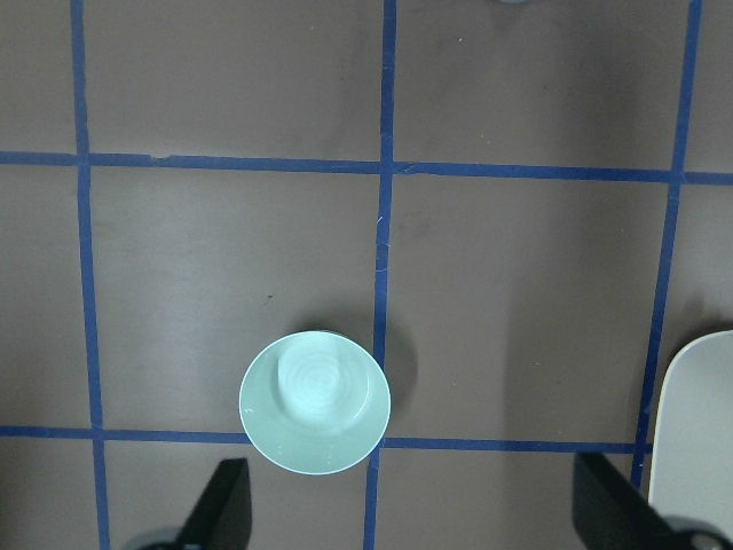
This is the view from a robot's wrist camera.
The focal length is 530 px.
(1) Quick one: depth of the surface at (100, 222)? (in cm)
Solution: I'd say 43.0 cm.
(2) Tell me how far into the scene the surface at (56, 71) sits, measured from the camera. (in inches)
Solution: Estimated at 16.1 in.
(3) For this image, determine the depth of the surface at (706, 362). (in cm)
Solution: Maybe 44.8 cm.
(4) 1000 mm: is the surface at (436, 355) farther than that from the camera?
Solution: No
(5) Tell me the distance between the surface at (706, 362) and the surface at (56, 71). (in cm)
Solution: My estimate is 57.9 cm.
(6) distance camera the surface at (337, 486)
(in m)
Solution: It's 0.471 m away.
